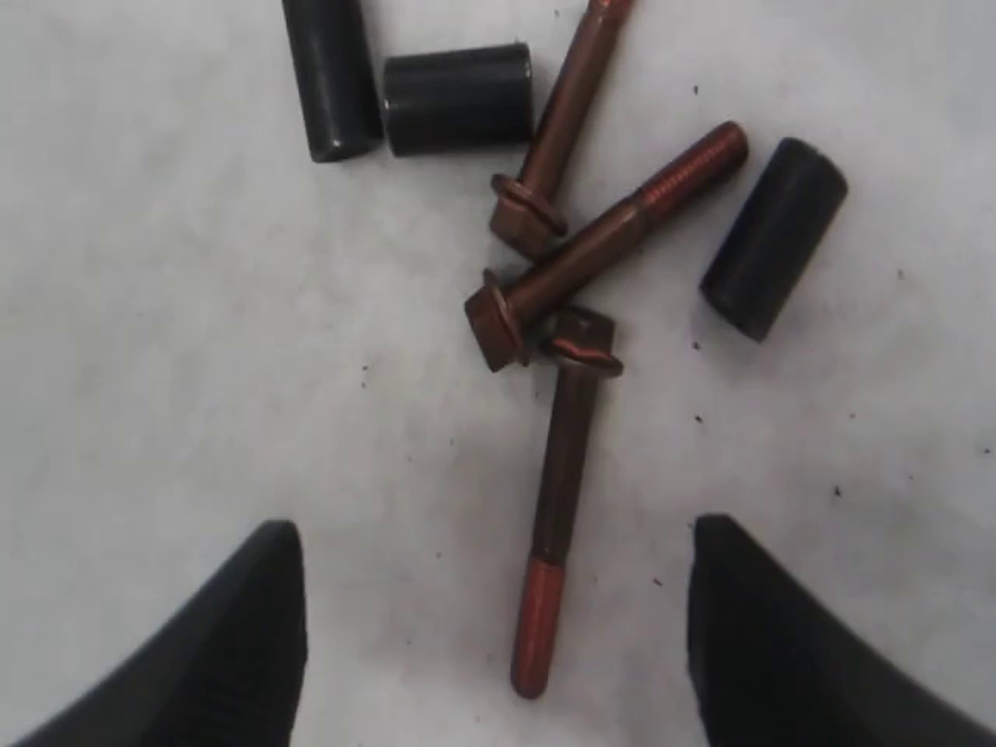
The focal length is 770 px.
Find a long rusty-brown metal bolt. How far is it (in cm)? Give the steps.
Location: (500, 312)
Endpoints: (479, 342), (688, 149)
Size in pixels = √((688 - 479)² + (342 - 149)²) = 284 px
True size ≈ 5.8 cm
Depth = focal length × true size / size in pixels = 770 × 5.8 / 284 = 15.7 cm
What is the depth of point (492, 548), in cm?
17.0
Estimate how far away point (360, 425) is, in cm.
16.5
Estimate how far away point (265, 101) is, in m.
0.156
